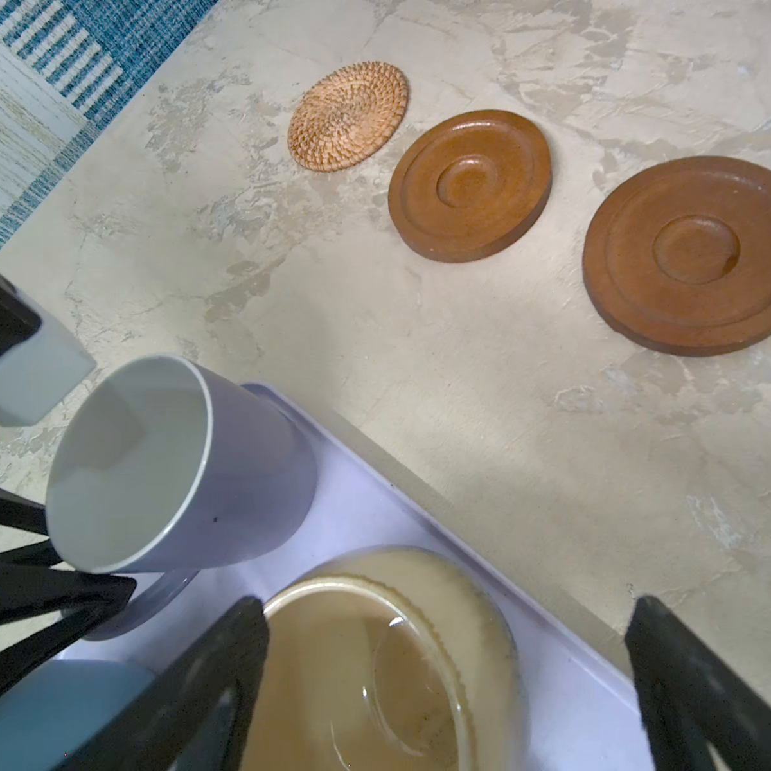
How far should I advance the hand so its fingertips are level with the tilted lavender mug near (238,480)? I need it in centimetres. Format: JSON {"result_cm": 9.1}
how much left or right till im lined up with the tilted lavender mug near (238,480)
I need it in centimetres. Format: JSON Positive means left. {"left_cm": 8.9}
